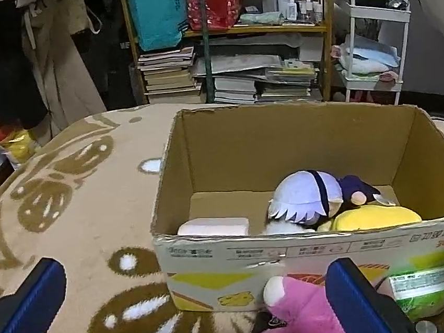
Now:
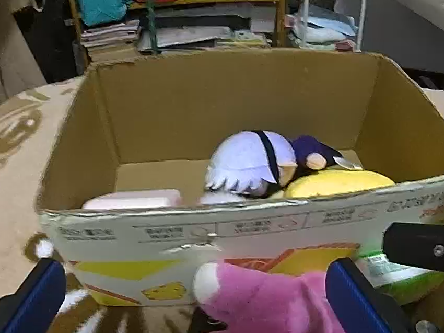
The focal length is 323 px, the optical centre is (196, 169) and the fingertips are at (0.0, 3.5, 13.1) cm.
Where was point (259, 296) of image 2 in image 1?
[312, 302]
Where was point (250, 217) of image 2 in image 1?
[311, 244]
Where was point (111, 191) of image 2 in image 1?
[190, 215]
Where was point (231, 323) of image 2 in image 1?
[291, 322]
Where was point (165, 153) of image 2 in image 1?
[233, 185]
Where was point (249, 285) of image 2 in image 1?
[306, 293]
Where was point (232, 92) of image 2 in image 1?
[293, 138]
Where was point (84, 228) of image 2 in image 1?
[191, 249]
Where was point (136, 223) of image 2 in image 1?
[230, 246]
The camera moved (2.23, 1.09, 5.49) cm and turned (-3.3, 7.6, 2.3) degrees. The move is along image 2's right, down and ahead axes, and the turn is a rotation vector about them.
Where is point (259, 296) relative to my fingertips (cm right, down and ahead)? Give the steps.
Match in image 1: (312, 302)
Lens distortion: too large to triangulate
Depth by eye ≈ 13.6 cm
Right of the camera ≈ 2.9 cm
Down from the camera ≈ 5.7 cm
From the fingertips = (right, down, depth) - fingertips = (2.9, 5.7, 13.6) - (0.0, 3.5, 13.1) = (2.9, 2.2, 0.5) cm
Between the fingers? no
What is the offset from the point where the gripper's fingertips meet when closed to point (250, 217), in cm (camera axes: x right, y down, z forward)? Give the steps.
Match in image 1: (311, 244)
Lens distortion: too large to triangulate
Depth by eye ≈ 13.3 cm
Right of the camera = (x - centre x) · depth / focal length = (250 - 196) · 13.3 / 323 = 2.2 cm
Down from the camera = (y - centre y) · depth / focal length = (217 - 169) · 13.3 / 323 = 2.0 cm
From the fingertips = (right, down, depth) - fingertips = (2.2, 2.0, 13.3) - (0.0, 3.5, 13.1) = (2.2, -1.5, 0.2) cm
Between the fingers? maybe
